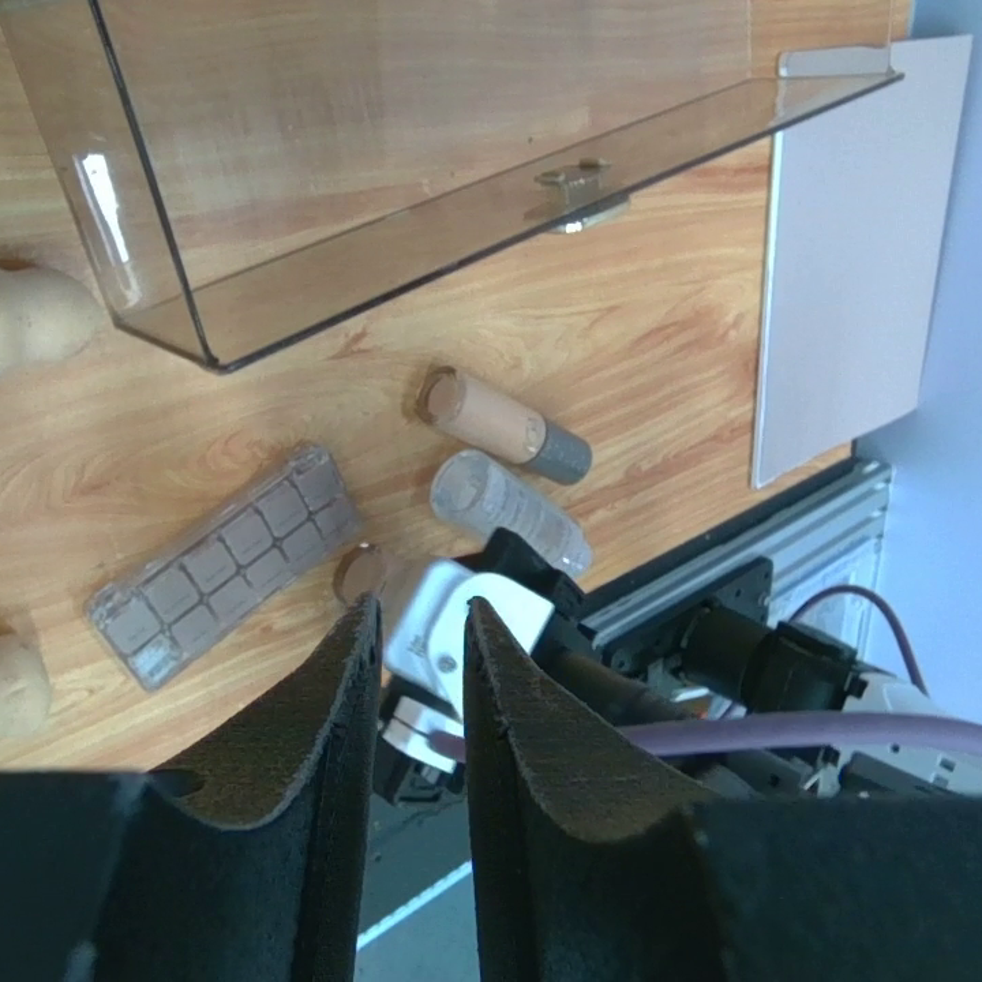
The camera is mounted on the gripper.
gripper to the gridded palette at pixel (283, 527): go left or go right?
left
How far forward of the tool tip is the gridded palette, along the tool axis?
7 inches
